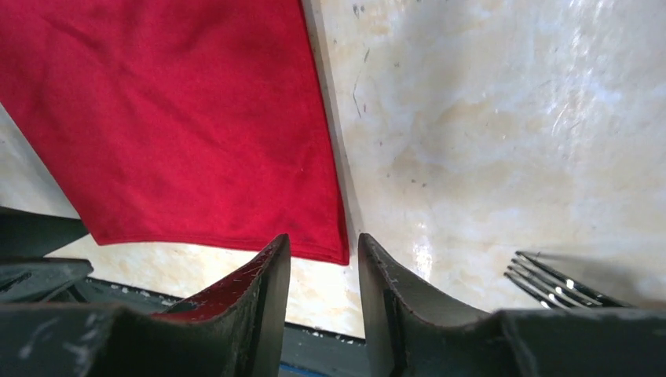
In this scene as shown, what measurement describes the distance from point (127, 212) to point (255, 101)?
173 mm

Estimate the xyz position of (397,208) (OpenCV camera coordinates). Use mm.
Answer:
(34, 9, 181)

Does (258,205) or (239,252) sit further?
(239,252)

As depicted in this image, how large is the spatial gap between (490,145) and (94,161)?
0.268 meters

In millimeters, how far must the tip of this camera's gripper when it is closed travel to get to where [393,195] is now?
49

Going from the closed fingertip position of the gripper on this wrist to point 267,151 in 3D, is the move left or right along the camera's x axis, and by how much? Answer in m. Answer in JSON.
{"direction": "left", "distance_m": 0.033}

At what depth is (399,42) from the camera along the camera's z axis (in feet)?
0.447

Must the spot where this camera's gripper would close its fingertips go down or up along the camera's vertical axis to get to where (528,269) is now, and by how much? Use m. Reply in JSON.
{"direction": "down", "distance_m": 0.019}

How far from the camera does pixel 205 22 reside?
0.525ft

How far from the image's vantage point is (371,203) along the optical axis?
0.186 metres

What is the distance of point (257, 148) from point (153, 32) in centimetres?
7.9

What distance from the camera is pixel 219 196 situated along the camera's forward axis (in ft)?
0.734

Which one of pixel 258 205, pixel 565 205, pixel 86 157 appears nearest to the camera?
pixel 565 205

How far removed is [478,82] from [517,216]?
0.067 m

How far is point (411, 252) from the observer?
0.638ft

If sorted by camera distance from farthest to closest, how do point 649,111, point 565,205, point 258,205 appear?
point 258,205
point 565,205
point 649,111

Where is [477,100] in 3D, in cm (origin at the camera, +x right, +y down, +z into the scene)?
(5.9, -3.7, 13.8)

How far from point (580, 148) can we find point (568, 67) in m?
0.033

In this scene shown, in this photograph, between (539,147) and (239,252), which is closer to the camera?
(539,147)

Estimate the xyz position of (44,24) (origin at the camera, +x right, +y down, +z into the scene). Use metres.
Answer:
(-0.169, -0.097, 0.196)

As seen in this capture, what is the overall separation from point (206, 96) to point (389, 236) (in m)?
0.128

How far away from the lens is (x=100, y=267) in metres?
0.360

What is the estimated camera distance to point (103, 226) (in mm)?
286

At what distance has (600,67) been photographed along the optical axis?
118 mm

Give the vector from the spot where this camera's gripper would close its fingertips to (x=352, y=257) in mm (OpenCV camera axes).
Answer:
(16, 21, 65)

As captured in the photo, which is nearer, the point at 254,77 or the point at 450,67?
the point at 450,67

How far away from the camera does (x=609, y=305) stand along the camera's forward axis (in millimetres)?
156
